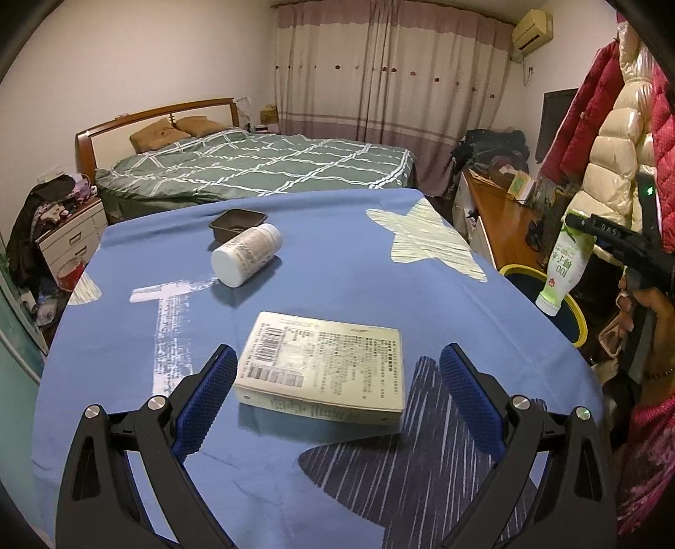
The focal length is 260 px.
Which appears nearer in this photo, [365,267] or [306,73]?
[365,267]

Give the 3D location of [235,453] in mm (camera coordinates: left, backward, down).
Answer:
(68, -139, 121)

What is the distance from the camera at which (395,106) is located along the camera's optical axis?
2.409m

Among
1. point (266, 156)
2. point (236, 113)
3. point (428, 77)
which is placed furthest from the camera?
point (236, 113)

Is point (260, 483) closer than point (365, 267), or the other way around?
point (260, 483)

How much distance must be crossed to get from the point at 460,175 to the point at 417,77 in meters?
1.317

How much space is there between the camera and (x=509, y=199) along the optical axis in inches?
52.69

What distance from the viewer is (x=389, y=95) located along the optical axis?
2.356 metres

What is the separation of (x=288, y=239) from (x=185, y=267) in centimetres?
14.6

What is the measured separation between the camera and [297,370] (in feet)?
0.548

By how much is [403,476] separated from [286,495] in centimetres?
7.9

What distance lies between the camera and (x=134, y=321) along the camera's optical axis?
21.4 centimetres

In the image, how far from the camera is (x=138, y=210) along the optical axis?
3.573ft

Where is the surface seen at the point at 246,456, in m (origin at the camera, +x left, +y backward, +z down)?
(0.060, -0.139, 0.122)

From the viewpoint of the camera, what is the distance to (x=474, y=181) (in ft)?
5.102

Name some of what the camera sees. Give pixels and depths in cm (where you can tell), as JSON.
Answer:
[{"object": "bed", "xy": [261, 169], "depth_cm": 124.9}, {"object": "nightstand", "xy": [67, 237]}, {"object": "flat cream box", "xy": [324, 368], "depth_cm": 17.1}, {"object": "bin", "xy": [562, 324]}, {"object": "orange-topped desk", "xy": [501, 210], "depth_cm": 112.4}, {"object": "small dark tray", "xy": [238, 221], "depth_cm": 35.3}]

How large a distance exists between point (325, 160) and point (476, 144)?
1415 mm

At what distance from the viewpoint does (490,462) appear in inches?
5.30
